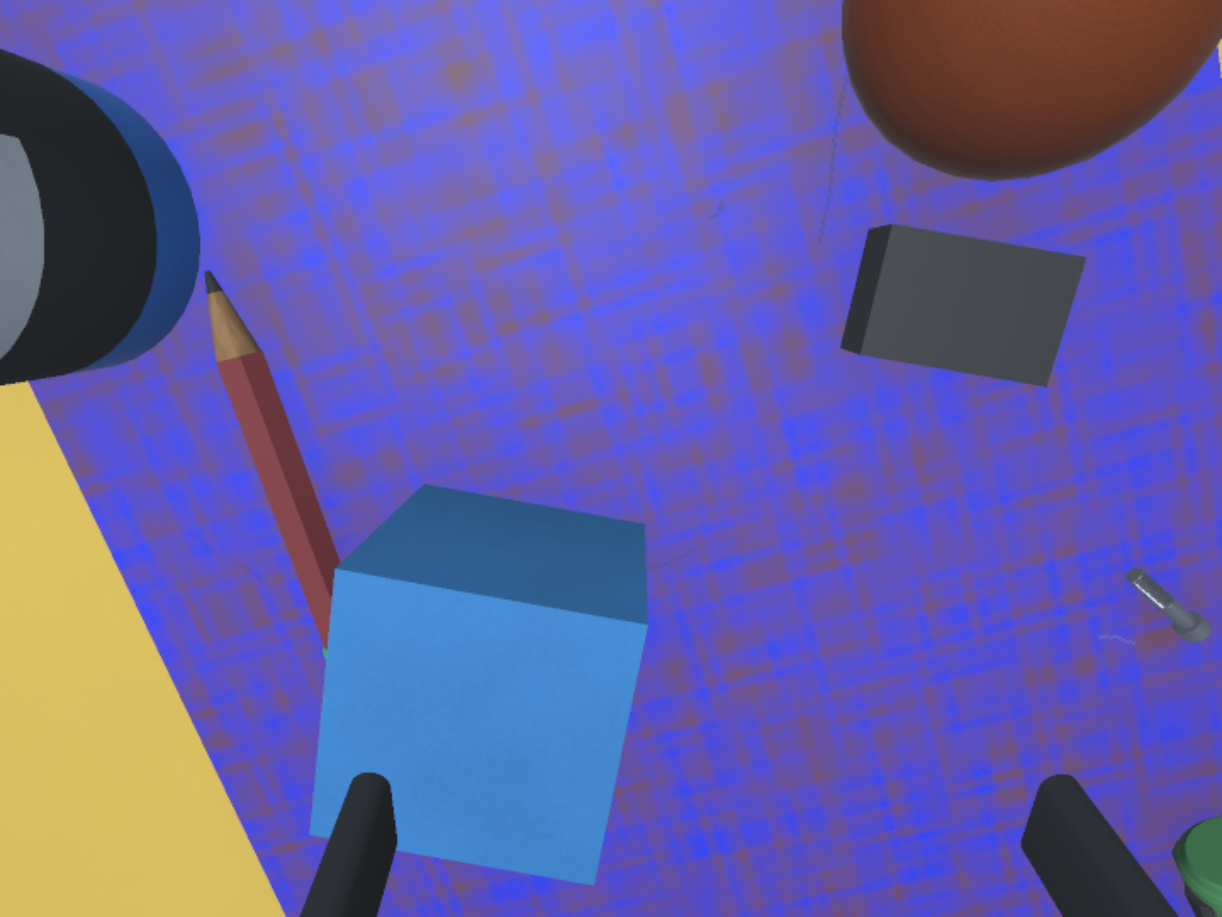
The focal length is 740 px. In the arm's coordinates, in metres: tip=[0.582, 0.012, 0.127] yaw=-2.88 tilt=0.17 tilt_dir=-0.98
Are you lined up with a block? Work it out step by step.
Block: pixel (486, 678)
Where the gripper would land: (686, 613)
Error right in the image ≈ -0.037 m
Error up in the image ≈ 0.011 m, ignoring height (the point only appears below the landing spot because of the viewpoint)
Image right, in the arm's axes = (cos(yaw), sin(yaw)) = (cos(-2.88), sin(-2.88)) = (-0.966, -0.259)
Image up, in the arm's axes = (-sin(yaw), cos(yaw)) = (0.259, -0.966)
Move = error right × image right + error up × image up = -0.037 × (-0.966, -0.259) + 0.011 × (0.259, -0.966) = (0.039, -0.001) m
New position = tip + move = (0.582, 0.012) + (0.039, -0.001) = (0.621, 0.011) m
Length of the move = √(0.039² + (-0.001)²) = 0.039 m
Lined up (within 0.02 m)? 0.039 ≥ 0.02, so no
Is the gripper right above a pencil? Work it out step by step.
Pencil: pixel (274, 454)
Where the gripper would land: (686, 613)
Error right in the image ≈ -0.091 m
Error up in the image ≈ 0.039 m
Image right, in the arm's axes = (cos(yaw), sin(yaw)) = (cos(-2.88), sin(-2.88)) = (-0.966, -0.259)
Image up, in the arm's axes = (-sin(yaw), cos(yaw)) = (0.259, -0.966)
Move = error right × image right + error up × image up = -0.091 × (-0.966, -0.259) + 0.039 × (0.259, -0.966) = (0.098, -0.014) m
New position = tip + move = (0.582, 0.012) + (0.098, -0.014) = (0.680, -0.002) m
Length of the move = √(0.098² + (-0.014)²) = 0.099 m
Lined up (within 0.02 m)? 0.099 ≥ 0.02, so no
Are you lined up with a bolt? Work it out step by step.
Bolt: pixel (1170, 607)
Where the gripper would land: (686, 613)
Error right in the image ≈ 0.108 m
Error up in the image ≈ 0.007 m
Image right, in the arm's axes = (cos(yaw), sin(yaw)) = (cos(-2.88), sin(-2.88)) = (-0.966, -0.259)
Image up, in the arm's axes = (-sin(yaw), cos(yaw)) = (0.259, -0.966)
Move = error right × image right + error up × image up = 0.108 × (-0.966, -0.259) + 0.007 × (0.259, -0.966) = (-0.103, -0.035) m
New position = tip + move = (0.582, 0.012) + (-0.103, -0.035) = (0.479, -0.023) m
Length of the move = √((-0.103)² + (-0.035)²) = 0.109 m
Lined up (within 0.02 m)? 0.109 ≥ 0.02, so no
